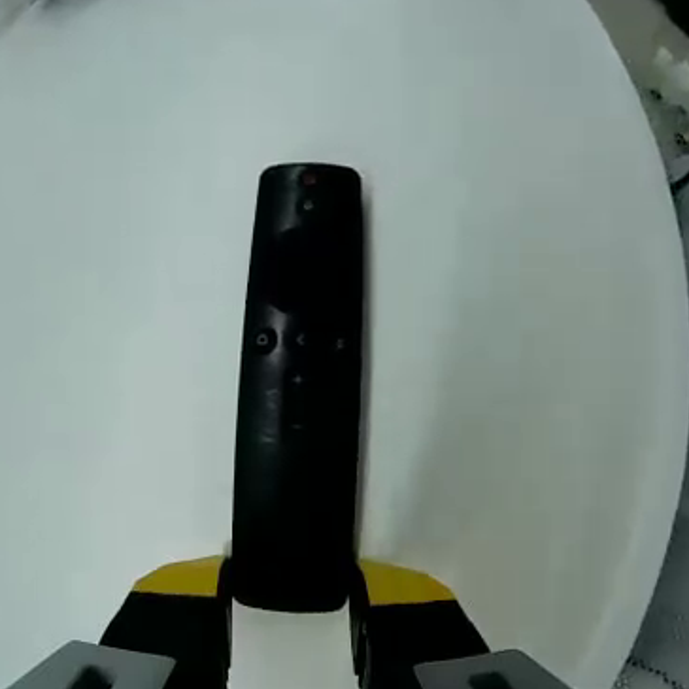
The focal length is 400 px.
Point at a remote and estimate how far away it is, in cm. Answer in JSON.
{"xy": [299, 386], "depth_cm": 10.8}
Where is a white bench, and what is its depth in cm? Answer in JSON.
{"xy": [14, 348], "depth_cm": 13.9}
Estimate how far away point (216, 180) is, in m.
0.146
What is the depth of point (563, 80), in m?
0.153
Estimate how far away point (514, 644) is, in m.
0.108
